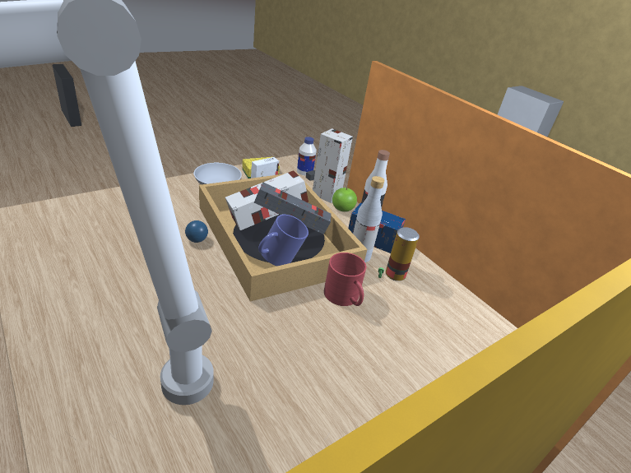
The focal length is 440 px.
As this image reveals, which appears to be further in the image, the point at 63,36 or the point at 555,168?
the point at 555,168

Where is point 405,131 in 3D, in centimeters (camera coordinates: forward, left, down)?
(155.6, -31.5, -37.1)

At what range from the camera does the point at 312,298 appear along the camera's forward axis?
3.355 ft

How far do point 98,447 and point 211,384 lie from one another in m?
0.195

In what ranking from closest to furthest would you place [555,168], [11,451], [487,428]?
[487,428]
[555,168]
[11,451]

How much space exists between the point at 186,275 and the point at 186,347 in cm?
13.3

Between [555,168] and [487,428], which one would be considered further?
[555,168]

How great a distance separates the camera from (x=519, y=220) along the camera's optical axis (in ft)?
4.214

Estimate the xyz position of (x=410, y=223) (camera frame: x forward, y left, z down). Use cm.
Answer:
(164.7, -35.4, -4.9)

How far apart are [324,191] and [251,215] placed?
0.307 metres

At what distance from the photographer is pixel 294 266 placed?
0.990 m

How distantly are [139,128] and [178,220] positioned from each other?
74.7cm

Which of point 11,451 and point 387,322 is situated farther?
point 11,451

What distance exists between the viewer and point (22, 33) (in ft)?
1.259

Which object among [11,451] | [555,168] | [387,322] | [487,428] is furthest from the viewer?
[11,451]

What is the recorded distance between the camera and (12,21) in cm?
37.9

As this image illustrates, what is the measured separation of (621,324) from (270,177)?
0.967 meters

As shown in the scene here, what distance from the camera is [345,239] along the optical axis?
3.730ft

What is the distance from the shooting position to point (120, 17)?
0.396 m

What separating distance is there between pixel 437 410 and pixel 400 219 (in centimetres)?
96.0

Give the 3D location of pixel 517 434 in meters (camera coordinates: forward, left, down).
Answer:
(0.526, -0.239, 0.234)

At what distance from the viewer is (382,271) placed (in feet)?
3.680

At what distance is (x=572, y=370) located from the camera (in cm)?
48.9
